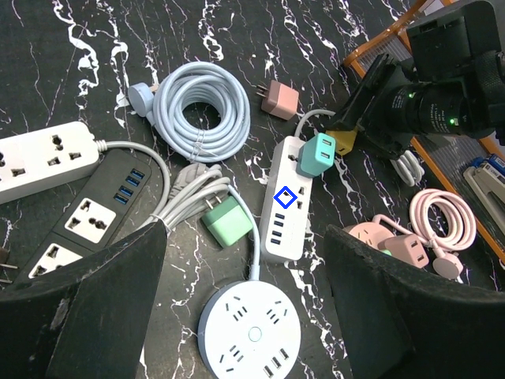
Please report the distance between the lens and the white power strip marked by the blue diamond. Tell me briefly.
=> 37.8 centimetres or so.
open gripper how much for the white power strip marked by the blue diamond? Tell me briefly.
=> Around 5.7 centimetres across.
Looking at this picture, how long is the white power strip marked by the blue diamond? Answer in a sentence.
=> I make the white power strip marked by the blue diamond about 16.4 centimetres.
